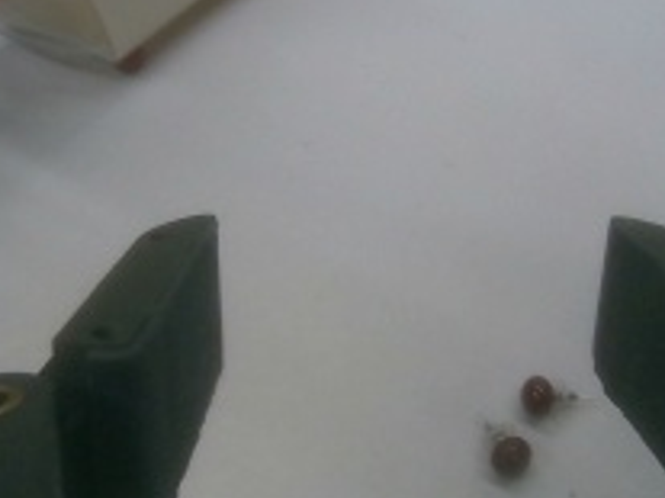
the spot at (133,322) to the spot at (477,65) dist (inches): 10.4
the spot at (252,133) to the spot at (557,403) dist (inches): 6.8
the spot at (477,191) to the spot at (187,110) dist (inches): 5.7
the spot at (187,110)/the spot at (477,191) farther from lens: spot at (187,110)
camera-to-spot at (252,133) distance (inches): 12.0
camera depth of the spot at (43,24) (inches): 13.4
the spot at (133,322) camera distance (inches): 2.9
